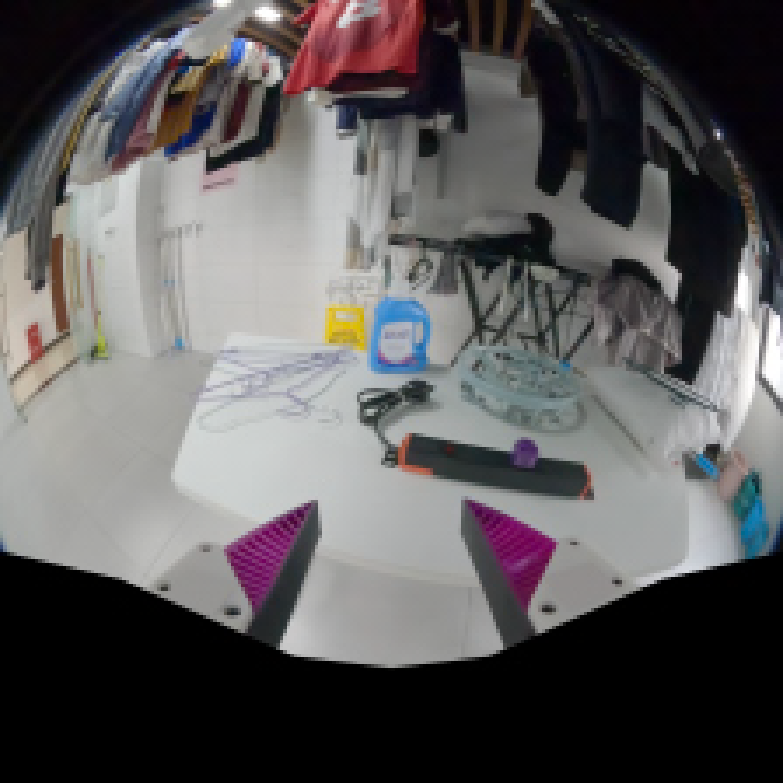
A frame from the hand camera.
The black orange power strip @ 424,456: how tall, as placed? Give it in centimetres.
Roughly 4.3 centimetres
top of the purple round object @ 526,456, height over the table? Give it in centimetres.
Roughly 7.7 centimetres
